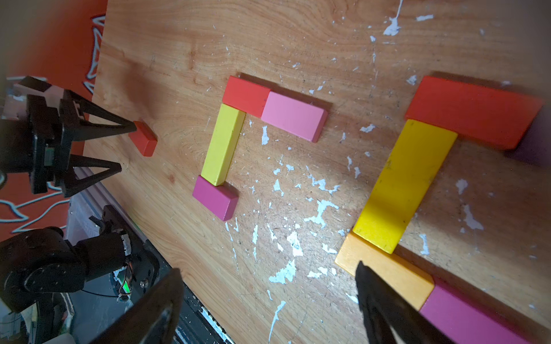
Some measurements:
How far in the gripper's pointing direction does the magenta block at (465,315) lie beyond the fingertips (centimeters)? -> Approx. 0.9 cm.
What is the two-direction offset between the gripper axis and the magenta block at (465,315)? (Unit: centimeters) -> In the gripper frame, pointing the fingers straight at the magenta block at (465,315) calls for a shift of 12.4 cm right and 4.5 cm down.
